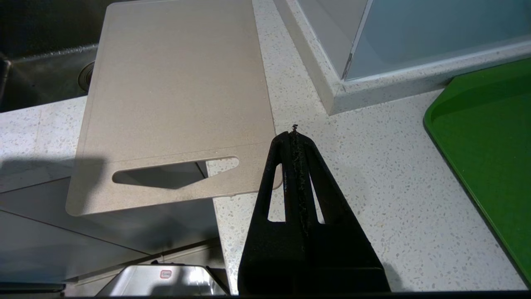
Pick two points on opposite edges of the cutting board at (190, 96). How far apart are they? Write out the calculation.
Actual span ≈ 24.9 cm
Edge pixels: (85, 110), (267, 87)
Span in pixels = √((267 - 85)² + (110 - 87)²) = 183 px
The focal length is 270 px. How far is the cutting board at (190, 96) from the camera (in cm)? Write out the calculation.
Distance from the camera = focal length × actual span / span in pixels = 270 × 24.9 / 183 = 36.7 cm
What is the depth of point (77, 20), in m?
0.65
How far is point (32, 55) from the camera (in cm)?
68.8
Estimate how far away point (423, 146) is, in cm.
33.1
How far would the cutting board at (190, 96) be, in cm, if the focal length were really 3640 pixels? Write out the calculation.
Distance from the camera = focal length × actual span / span in pixels = 3640 × 24.9 / 183 = 495.3 cm
